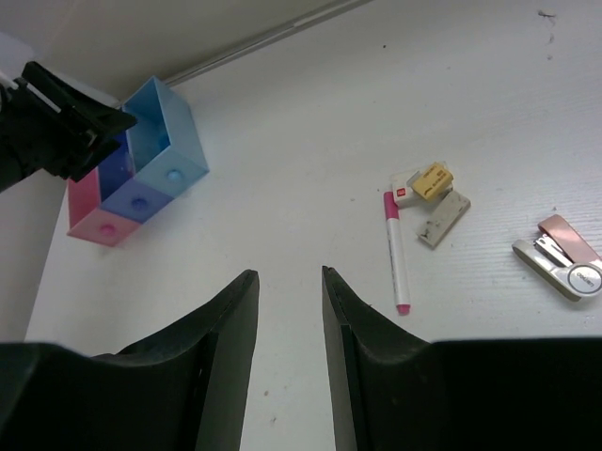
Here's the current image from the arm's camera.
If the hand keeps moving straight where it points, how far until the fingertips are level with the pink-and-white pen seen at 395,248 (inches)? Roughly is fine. 5 inches
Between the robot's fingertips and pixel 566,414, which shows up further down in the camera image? pixel 566,414
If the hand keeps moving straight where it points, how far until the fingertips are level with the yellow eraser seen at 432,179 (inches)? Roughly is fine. 7 inches
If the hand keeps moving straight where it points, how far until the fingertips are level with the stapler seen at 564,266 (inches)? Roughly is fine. 3 inches
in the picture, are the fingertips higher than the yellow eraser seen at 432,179 no
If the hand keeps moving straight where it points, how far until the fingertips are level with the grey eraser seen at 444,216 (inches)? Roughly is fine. 6 inches
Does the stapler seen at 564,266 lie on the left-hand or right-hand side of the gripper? right
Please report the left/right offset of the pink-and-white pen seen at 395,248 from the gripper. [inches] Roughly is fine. 4 inches to the right
